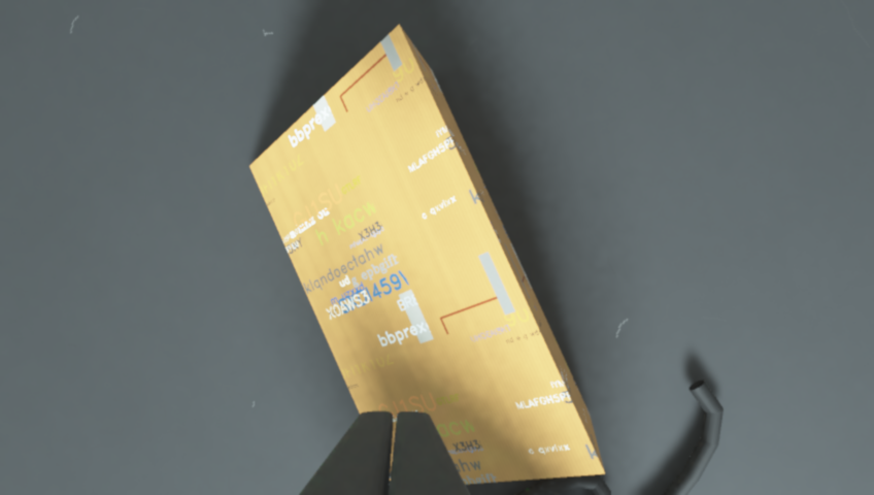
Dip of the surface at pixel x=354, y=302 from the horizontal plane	33°
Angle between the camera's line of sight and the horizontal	80°
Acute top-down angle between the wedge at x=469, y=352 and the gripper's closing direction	65°
